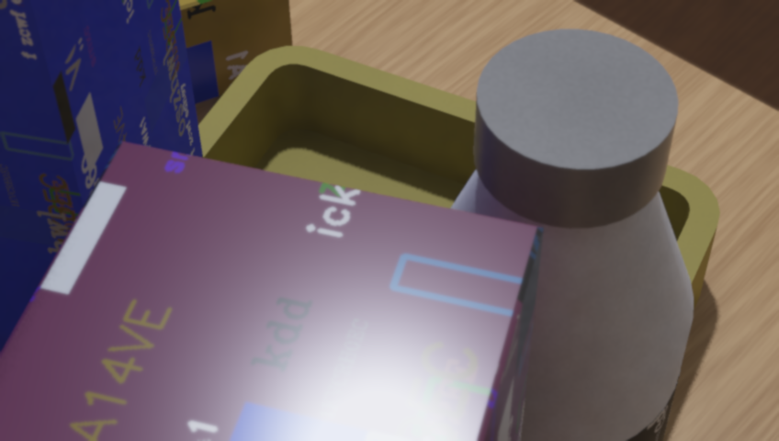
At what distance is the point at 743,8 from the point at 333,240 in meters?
1.762

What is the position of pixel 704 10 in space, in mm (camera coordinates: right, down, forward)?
(410, -273, 1866)

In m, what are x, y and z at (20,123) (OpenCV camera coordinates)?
(-0.058, -0.015, 0.226)

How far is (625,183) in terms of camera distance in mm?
208

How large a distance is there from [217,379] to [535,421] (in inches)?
3.02

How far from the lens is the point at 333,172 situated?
0.410 m

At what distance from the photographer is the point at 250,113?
0.397 meters

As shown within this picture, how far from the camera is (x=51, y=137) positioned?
8.94 inches

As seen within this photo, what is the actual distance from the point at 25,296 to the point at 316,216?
0.090m

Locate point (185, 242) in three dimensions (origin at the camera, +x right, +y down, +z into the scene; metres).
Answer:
(-0.027, 0.003, 0.192)

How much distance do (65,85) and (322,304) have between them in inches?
2.56

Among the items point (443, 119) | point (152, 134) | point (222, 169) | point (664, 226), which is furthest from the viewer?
point (443, 119)

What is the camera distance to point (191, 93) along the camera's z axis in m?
0.287

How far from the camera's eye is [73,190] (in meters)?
0.236

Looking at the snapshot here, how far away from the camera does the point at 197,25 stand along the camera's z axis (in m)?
0.411

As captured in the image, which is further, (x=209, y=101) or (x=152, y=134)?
(x=209, y=101)

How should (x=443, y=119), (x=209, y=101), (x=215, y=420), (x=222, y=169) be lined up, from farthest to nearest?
(x=209, y=101) > (x=443, y=119) > (x=222, y=169) > (x=215, y=420)

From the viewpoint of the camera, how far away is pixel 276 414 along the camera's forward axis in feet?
0.569

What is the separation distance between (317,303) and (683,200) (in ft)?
0.670

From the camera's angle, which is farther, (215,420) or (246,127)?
(246,127)

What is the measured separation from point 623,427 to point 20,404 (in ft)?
0.359

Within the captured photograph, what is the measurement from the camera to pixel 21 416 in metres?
0.174

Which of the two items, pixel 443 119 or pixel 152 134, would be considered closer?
pixel 152 134
